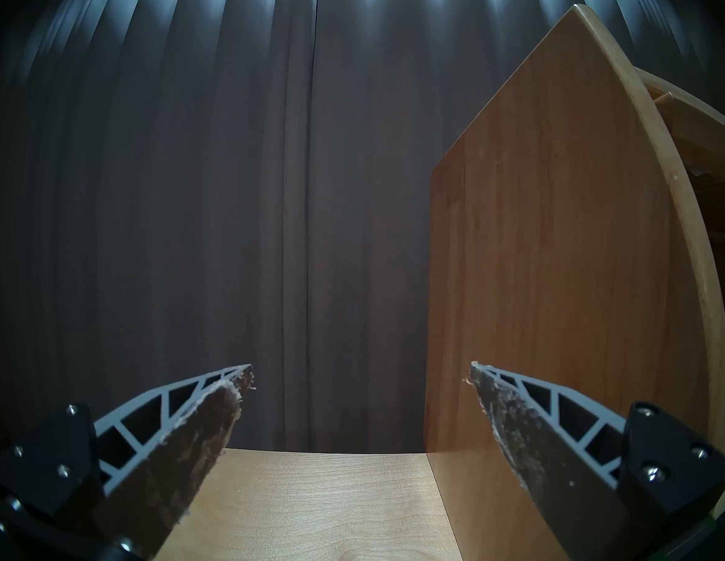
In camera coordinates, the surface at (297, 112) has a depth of 919 mm.
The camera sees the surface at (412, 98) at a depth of 949 mm.
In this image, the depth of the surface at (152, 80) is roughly 908 mm.
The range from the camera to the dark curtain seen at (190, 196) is 915 mm.
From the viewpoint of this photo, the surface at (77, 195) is 902 mm away.
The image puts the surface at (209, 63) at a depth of 910 mm.
